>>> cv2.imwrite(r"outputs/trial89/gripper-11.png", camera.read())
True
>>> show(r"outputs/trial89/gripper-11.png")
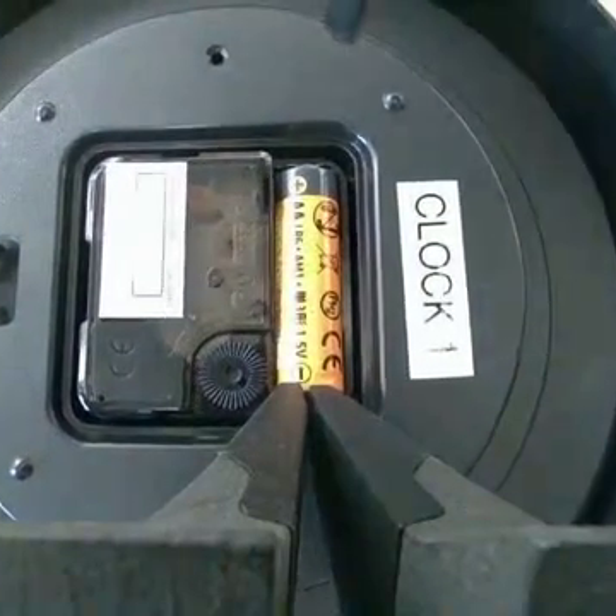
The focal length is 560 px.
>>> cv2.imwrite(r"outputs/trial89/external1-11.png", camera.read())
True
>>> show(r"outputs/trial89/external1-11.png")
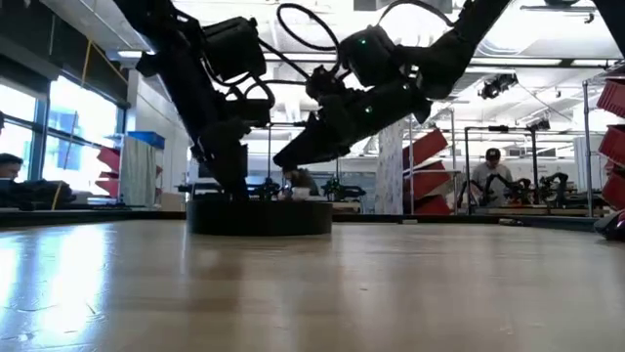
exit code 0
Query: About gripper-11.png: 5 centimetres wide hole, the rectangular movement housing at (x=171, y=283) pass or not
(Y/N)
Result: Y
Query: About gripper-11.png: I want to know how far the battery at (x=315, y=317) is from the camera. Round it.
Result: 10 centimetres
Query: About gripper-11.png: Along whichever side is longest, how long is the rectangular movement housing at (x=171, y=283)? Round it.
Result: 5 centimetres
